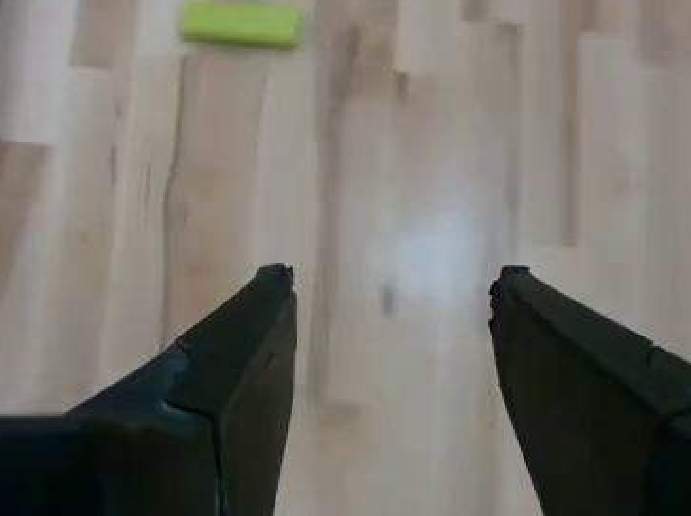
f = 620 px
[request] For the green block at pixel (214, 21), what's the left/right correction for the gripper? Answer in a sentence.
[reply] Lining my fingers up with the green block at pixel (214, 21) takes a sideways move of 9.4 centimetres left.
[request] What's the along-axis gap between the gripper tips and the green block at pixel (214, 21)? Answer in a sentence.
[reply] In the gripper's forward direction, the gap from the tips to the green block at pixel (214, 21) measures 32.1 centimetres.
